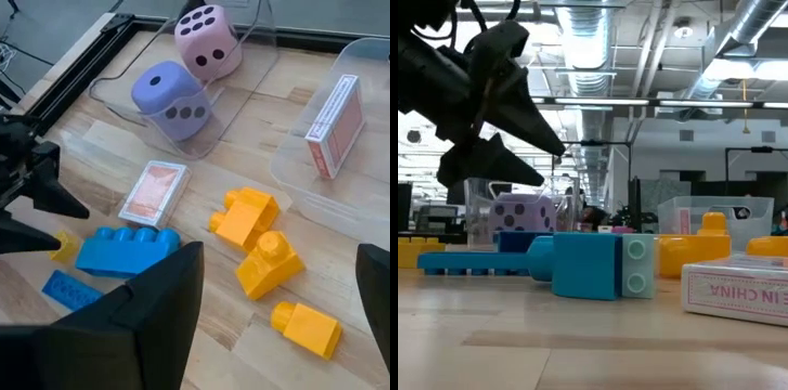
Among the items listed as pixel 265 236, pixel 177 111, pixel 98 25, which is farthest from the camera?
pixel 98 25

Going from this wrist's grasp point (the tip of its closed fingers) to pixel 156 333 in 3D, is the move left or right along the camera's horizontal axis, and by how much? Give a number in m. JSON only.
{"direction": "left", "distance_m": 0.034}

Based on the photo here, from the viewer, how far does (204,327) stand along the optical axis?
0.36 metres

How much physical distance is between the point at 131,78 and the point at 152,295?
2.187 ft

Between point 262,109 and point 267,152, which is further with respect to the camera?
point 262,109

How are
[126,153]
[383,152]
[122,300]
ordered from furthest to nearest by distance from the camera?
1. [126,153]
2. [383,152]
3. [122,300]

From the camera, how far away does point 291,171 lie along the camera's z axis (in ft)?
1.34

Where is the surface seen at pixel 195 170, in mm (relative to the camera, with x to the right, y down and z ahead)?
(3, -33, 484)

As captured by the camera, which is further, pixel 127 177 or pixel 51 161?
pixel 127 177

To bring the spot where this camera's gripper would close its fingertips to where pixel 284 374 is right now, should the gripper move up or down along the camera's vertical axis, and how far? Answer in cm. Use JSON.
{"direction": "down", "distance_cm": 14.1}

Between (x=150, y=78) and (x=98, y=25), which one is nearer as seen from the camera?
(x=150, y=78)

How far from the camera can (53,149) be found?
17.42 inches

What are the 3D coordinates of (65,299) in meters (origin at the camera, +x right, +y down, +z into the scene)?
(-0.155, 0.128, 0.457)

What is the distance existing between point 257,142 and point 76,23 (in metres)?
3.51

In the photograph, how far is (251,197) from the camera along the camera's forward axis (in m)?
0.38

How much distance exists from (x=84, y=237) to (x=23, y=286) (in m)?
0.11

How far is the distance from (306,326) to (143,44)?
64.6 centimetres

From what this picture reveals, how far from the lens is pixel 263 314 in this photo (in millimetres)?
339

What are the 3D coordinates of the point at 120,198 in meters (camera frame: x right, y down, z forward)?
(-0.103, 0.005, 0.523)

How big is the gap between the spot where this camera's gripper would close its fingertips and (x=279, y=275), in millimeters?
241

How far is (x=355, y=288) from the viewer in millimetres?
309

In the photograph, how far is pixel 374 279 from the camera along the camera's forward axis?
8.6 cm

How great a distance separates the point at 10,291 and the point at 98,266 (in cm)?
17.6

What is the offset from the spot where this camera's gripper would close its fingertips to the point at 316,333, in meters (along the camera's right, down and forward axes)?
(0.074, 0.096, 0.173)

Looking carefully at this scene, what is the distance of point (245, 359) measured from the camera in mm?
327

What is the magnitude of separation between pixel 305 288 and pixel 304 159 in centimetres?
15.6

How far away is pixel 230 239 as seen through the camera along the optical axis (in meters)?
0.37
